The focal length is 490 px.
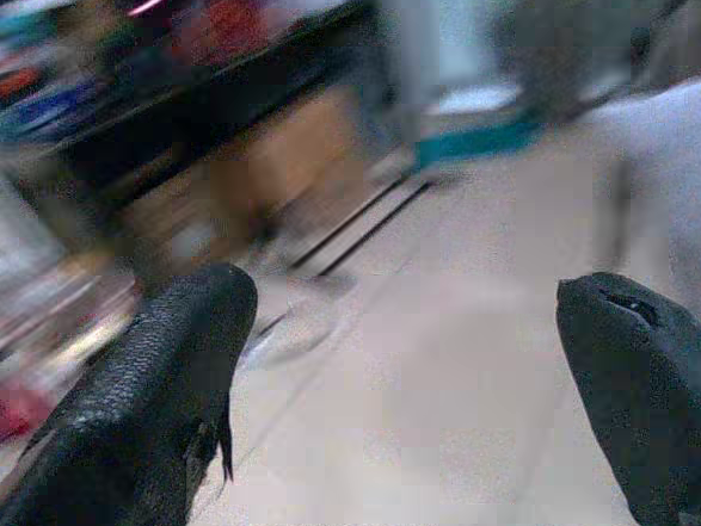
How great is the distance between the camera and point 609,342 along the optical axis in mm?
78

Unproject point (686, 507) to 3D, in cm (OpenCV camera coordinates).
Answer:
(4.4, 3.2, 6.3)

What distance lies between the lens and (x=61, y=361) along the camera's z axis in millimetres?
1138

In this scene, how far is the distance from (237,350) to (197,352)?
0.016 meters

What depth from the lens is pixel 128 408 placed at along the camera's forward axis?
0.202 ft

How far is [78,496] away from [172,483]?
0.039 ft

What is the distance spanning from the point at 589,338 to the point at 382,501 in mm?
951

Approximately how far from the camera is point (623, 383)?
7.5 centimetres

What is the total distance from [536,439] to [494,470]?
102 millimetres

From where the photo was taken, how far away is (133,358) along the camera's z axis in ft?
0.214

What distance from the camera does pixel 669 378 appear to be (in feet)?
0.216

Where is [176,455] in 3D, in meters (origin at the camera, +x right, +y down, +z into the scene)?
(-0.024, 0.026, 0.068)

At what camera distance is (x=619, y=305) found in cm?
7.9

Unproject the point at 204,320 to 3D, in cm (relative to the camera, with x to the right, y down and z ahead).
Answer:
(-2.2, 0.9, 7.6)

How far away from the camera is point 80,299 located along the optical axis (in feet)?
3.770

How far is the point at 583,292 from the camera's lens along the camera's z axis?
87mm
